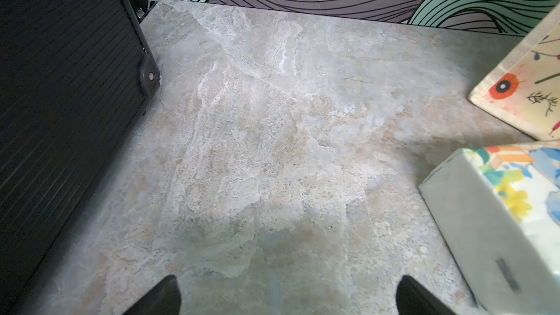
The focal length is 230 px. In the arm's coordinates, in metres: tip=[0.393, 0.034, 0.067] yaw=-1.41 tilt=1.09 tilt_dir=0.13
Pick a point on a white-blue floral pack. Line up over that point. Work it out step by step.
White-blue floral pack: pixel (521, 202)
Spot straight below the gripper: (283, 297)
Error right in the picture: about 0.135 m
Error up in the picture: about 0.039 m
Picture right, in the arm's axes = (cos(yaw), sin(yaw)) = (cos(-1.41), sin(-1.41)) = (0.160, -0.987)
Picture up, in the arm's axes = (-sin(yaw), cos(yaw)) = (0.987, 0.160)
Move = error right * picture right + error up * picture up = 0.135 * (0.160, -0.987) + 0.039 * (0.987, 0.160) = (0.060, -0.127) m
Target = tip + move = (0.393, 0.034) + (0.060, -0.127) = (0.453, -0.093) m
Length of the move = sqrt(0.060^2 + (-0.127)^2) = 0.140 m
Lined up already (within 0.02 m)? 0.140 >= 0.02, so no
